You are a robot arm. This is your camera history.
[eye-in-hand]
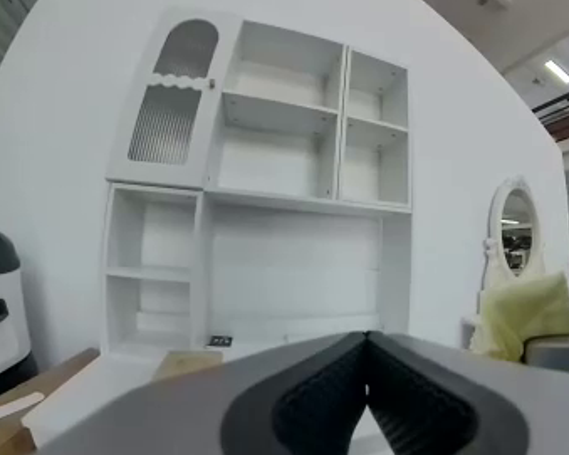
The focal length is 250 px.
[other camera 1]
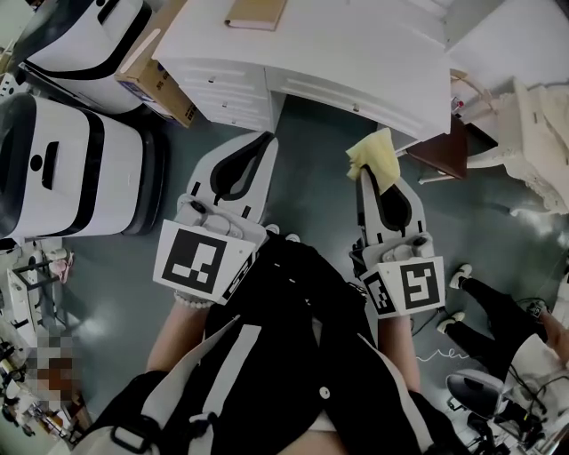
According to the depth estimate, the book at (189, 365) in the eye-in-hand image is 630 millimeters from the camera.
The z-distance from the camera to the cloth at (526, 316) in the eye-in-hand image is 114 millimeters.
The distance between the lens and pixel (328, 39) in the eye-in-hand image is 816 millimeters.
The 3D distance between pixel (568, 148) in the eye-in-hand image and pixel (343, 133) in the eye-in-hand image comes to 4490 millimeters.
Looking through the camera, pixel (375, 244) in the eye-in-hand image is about 1069 millimeters away.
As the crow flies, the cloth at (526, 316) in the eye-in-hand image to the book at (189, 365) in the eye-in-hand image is 719 millimeters.
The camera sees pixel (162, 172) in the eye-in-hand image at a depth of 726 millimeters.
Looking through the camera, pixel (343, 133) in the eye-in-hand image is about 806 millimeters away.
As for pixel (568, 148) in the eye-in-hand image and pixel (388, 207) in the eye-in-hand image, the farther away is pixel (568, 148) in the eye-in-hand image.
